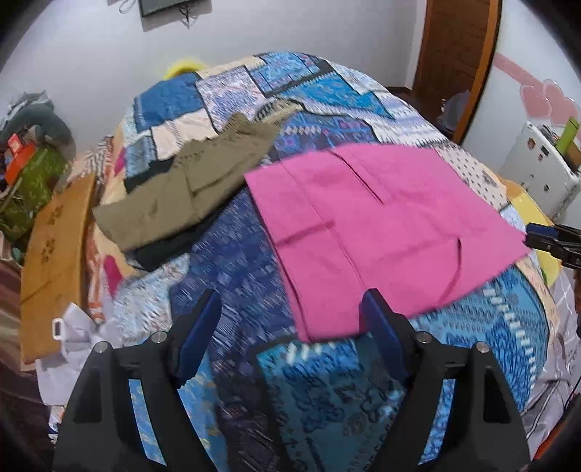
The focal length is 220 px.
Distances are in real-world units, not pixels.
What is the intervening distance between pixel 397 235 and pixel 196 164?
0.35m

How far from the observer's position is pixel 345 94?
1.642ft

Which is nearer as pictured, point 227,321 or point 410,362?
point 410,362

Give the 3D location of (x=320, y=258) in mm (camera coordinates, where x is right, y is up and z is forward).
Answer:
(21, -17, 157)

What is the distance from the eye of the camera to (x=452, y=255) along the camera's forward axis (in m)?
0.14

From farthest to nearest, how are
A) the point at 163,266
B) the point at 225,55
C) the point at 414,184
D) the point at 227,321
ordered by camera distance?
the point at 225,55 > the point at 163,266 > the point at 414,184 > the point at 227,321

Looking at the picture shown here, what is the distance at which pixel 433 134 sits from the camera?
0.41 metres

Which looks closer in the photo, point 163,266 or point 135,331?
point 135,331

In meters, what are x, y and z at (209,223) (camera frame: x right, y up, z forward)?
(-0.121, 0.016, 0.313)

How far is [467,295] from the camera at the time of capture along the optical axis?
0.418ft

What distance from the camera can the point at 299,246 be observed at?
0.17 m

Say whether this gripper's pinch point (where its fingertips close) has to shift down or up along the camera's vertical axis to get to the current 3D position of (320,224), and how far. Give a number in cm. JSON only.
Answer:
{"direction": "up", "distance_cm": 4.3}

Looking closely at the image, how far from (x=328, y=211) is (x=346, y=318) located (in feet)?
0.29

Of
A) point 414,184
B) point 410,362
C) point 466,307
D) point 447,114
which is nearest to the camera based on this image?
point 410,362

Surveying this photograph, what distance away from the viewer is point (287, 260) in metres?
0.16

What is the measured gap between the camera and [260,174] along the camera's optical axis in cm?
23.1

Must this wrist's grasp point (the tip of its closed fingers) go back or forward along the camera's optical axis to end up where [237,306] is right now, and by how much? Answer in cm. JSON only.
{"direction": "forward", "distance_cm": 4.3}

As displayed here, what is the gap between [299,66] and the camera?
0.55m

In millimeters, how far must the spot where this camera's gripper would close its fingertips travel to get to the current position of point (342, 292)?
35

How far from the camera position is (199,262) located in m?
0.25

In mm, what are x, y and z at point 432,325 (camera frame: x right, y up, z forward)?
(95, -61, 120)

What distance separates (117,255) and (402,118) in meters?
0.66

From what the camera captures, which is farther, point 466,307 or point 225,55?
point 225,55

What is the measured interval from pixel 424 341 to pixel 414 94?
8.483 ft

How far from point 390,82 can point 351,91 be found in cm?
189.4

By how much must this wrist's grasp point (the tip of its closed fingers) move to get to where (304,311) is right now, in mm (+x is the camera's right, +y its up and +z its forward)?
(9, -16, 9)

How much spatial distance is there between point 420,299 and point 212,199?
0.946ft
